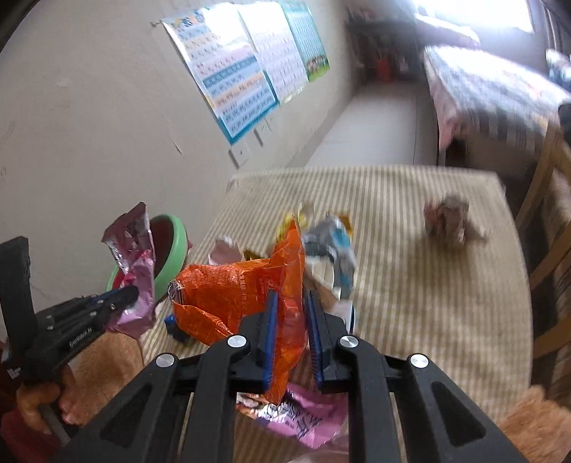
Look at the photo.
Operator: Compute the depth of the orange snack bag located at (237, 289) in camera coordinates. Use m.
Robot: It's 0.134 m away.
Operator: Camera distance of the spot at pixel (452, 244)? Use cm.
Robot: Approximately 23.7 cm.
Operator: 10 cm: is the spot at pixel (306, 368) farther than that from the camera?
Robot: yes
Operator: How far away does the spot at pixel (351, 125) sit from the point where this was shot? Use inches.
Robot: Roughly 56.0 in from the viewpoint.
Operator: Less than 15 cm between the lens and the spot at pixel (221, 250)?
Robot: no
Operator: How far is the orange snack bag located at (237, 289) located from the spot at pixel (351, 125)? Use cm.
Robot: Roughly 156.9 cm.
